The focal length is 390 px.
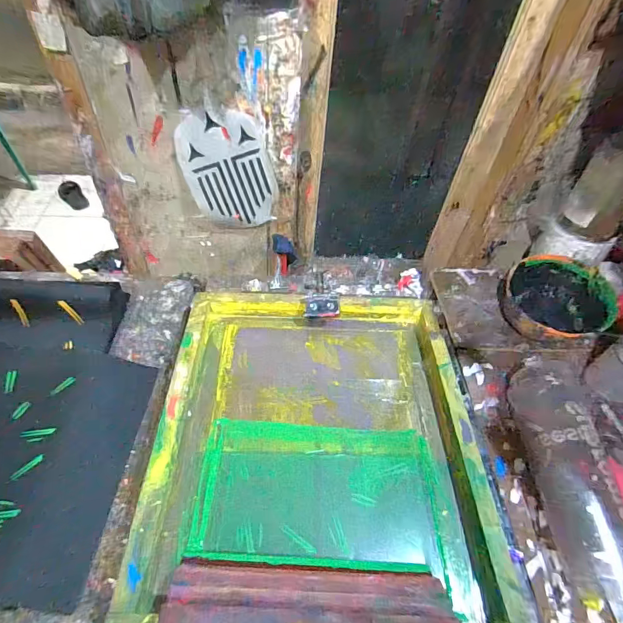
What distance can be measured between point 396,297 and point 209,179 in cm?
42.3

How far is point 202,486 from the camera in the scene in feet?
1.65

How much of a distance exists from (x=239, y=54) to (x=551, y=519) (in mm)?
807

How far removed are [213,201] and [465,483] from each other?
2.168ft

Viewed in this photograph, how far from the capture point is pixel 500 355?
2.415ft

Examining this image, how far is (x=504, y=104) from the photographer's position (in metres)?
0.80

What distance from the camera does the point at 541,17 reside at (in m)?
0.71

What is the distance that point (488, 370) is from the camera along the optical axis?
2.366 ft

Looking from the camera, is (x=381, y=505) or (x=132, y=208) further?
(x=132, y=208)

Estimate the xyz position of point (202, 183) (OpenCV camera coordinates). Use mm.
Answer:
(-214, -238, 762)

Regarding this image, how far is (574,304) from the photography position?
0.77m

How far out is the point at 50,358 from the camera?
2.112ft

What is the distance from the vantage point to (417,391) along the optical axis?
65.9 centimetres

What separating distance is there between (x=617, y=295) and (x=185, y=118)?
32.02 inches

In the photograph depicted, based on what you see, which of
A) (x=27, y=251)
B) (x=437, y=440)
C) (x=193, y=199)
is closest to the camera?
(x=437, y=440)

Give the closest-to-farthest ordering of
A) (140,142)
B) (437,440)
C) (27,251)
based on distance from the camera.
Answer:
1. (437,440)
2. (140,142)
3. (27,251)

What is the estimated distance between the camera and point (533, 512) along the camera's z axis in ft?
1.81

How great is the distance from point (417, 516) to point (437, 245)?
682 millimetres

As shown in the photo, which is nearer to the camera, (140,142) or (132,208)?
(140,142)

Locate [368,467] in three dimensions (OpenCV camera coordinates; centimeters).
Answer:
(8.1, 23.1, 55.0)

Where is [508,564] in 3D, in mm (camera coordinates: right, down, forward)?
(230, 301, 445)

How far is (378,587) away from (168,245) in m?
0.77

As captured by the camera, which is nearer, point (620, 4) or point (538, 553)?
point (538, 553)
